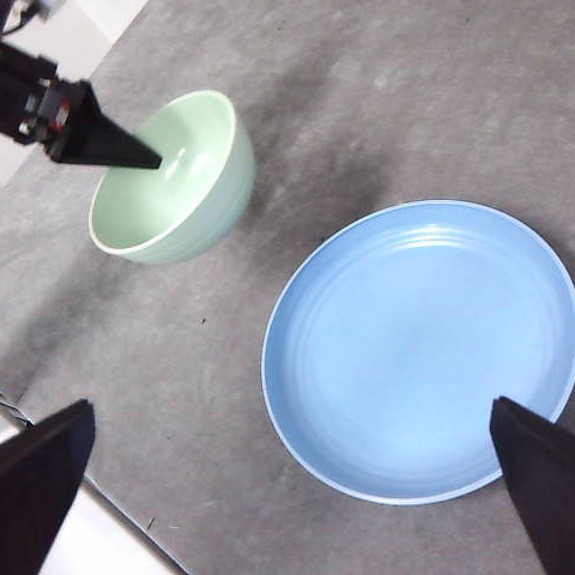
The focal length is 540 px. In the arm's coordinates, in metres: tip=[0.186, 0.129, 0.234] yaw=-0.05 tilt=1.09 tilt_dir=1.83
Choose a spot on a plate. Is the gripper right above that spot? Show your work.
Plate: at (435, 308)
Going straight down, the gripper lands at: (504, 567)
Error right in the picture ≈ -0.008 m
Error up in the picture ≈ 0.152 m
Picture right, in the arm's axes = (cos(yaw), sin(yaw)) = (cos(-0.05), sin(-0.05)) = (0.999, -0.050)
Picture up, in the arm's axes = (-sin(yaw), cos(yaw)) = (0.050, 0.999)
Move = error right * picture right + error up * picture up = -0.008 * (0.999, -0.050) + 0.152 * (0.050, 0.999) = (0.000, 0.152) m
Target = tip + move = (0.186, 0.129) + (0.000, 0.152) = (0.186, 0.281) m
Distance to move = sqrt(0.000^2 + 0.152^2) = 0.152 m
Lined up (within 0.02 m)? 0.152 >= 0.02, so no
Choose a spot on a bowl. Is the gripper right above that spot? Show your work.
Bowl: at (164, 215)
Going straight down, the gripper lands at: (504, 567)
Error right in the picture ≈ -0.187 m
Error up in the picture ≈ 0.251 m
Picture right, in the arm's axes = (cos(yaw), sin(yaw)) = (cos(-0.05), sin(-0.05)) = (0.999, -0.050)
Picture up, in the arm's axes = (-sin(yaw), cos(yaw)) = (0.050, 0.999)
Move = error right * picture right + error up * picture up = -0.187 * (0.999, -0.050) + 0.251 * (0.050, 0.999) = (-0.174, 0.260) m
Target = tip + move = (0.186, 0.129) + (-0.174, 0.260) = (0.012, 0.389) m
Distance to move = sqrt((-0.174)^2 + 0.260^2) = 0.313 m
Lined up (within 0.02 m)? 0.313 >= 0.02, so no
